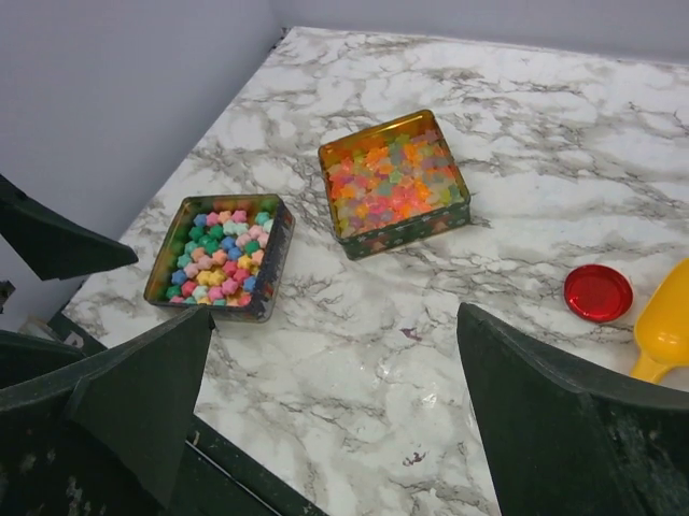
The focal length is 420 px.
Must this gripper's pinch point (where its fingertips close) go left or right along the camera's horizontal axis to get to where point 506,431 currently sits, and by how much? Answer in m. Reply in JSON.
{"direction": "right", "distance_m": 0.044}

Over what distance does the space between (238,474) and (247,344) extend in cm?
15.2

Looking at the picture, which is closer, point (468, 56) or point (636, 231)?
point (636, 231)

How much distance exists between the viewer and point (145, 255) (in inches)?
26.57

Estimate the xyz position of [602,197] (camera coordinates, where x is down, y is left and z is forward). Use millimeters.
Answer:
(-78, -309, 507)

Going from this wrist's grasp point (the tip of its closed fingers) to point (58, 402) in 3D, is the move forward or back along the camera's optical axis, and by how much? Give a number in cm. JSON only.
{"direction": "back", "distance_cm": 7.6}

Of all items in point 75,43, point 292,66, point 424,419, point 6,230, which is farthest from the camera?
point 292,66

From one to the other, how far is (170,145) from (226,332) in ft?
1.37

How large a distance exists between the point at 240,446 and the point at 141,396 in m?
0.43

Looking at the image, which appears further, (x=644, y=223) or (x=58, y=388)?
(x=644, y=223)

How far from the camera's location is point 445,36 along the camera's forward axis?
731mm

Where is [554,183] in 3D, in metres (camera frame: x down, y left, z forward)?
(-0.099, -0.264, 0.534)

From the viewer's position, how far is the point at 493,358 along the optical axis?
11.0cm

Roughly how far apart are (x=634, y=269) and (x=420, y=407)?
0.28m

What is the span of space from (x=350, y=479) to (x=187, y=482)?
195 mm

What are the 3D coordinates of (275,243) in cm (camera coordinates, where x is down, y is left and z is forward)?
(-2.3, 9.6, 56.0)

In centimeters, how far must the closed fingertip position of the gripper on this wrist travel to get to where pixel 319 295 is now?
40.4

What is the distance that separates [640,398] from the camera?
0.228ft

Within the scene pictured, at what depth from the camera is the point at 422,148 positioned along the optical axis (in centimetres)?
60.4

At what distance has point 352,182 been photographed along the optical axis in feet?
2.00

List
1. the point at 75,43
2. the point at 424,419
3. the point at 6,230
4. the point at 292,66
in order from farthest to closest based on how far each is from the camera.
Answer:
1. the point at 292,66
2. the point at 75,43
3. the point at 424,419
4. the point at 6,230

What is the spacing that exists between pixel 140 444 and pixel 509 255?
0.47 metres

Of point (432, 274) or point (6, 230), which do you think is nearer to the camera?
point (6, 230)

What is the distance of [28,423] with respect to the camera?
6.6 cm

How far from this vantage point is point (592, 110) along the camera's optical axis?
57.1 cm

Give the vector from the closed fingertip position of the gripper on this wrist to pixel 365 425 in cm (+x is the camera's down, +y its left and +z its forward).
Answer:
(15.9, -2.5, 30.9)

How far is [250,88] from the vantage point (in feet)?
2.66
